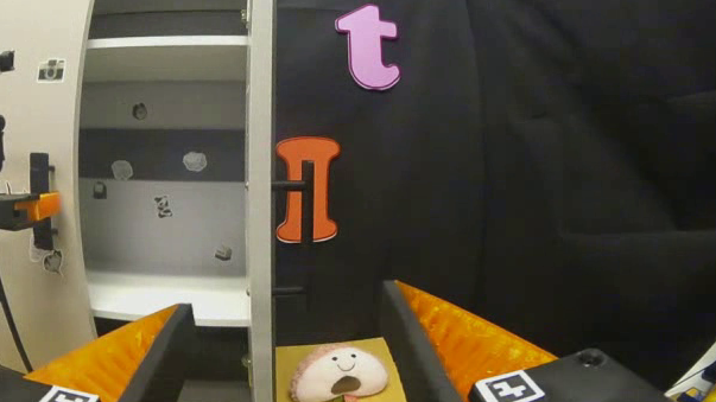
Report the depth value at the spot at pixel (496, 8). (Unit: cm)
about 85.8 cm
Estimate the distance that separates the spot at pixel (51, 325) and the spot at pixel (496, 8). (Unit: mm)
about 1194 mm
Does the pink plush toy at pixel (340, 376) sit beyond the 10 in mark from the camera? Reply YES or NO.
YES
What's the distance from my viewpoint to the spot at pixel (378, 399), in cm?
about 63.7 cm
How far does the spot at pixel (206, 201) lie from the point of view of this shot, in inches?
about 24.6 in
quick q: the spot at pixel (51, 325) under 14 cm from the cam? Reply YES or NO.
NO
